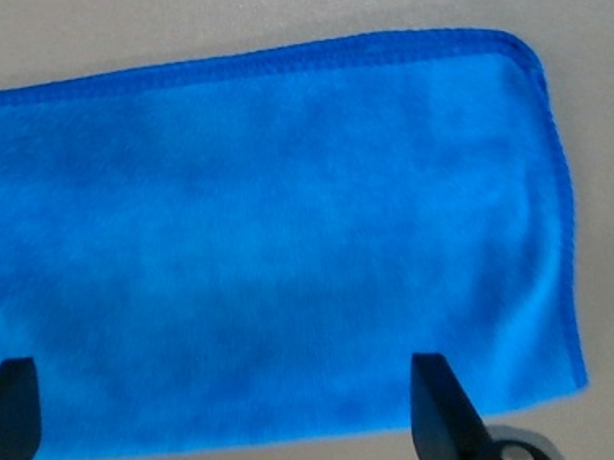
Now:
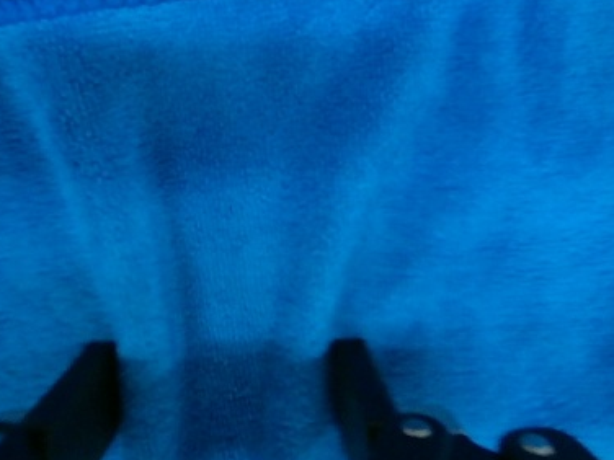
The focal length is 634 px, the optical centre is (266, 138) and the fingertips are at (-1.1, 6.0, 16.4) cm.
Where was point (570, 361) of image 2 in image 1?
[462, 289]
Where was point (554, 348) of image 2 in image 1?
[452, 282]
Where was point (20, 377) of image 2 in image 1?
[66, 313]
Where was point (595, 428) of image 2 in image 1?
[477, 330]
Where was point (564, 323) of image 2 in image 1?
[457, 267]
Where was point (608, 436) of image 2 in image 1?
[485, 334]
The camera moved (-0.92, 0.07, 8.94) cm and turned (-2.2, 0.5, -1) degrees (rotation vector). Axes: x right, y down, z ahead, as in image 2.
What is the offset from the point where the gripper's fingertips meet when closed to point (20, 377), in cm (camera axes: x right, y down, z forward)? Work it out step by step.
In image 1: (66, 313)
Lens distortion: small
With the camera's turn undone = (66, 313) rotated by (2.2, -0.5, 1) degrees = (59, 284)
Parallax in y = 284 - 377 = -93 px
Pixels from centre = 284 - 138 = 146 px
Depth = (focal length * move down - pixels from centre * move ahead) / parallax = (634 * 0.07 - 146 * 8.94) / (-93) = (44.38 - 1305.24) / (-93) = -1260.86 / (-93) = 13.6 cm
Right of the camera = (x - centre x) * depth / focal length = (20 - 266) * 13.6 / 634 = -5.3 cm
Down from the camera = (y - centre y) * depth / focal length = (377 - 138) * 13.6 / 634 = 5.1 cm
Offset = (right, down, depth) - fingertips = (-5.3, 5.1, 13.6) - (-1.1, 6.0, 16.4) = (-4.2, -0.9, -2.8) cm
Between the fingers? maybe
